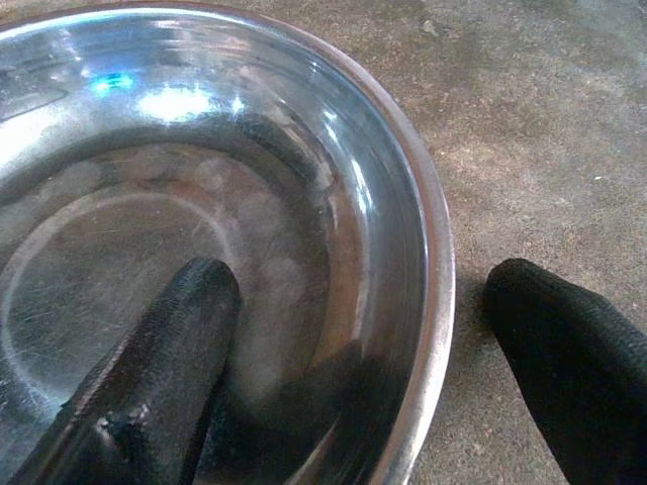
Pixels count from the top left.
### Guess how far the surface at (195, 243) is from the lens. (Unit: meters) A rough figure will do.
0.12 m.

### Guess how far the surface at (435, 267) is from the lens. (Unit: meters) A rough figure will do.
0.08 m.

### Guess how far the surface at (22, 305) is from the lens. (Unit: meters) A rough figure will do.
0.11 m.

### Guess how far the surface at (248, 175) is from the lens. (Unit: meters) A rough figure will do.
0.13 m.

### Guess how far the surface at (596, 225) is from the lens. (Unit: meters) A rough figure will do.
0.12 m.

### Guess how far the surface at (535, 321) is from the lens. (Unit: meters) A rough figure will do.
0.08 m.

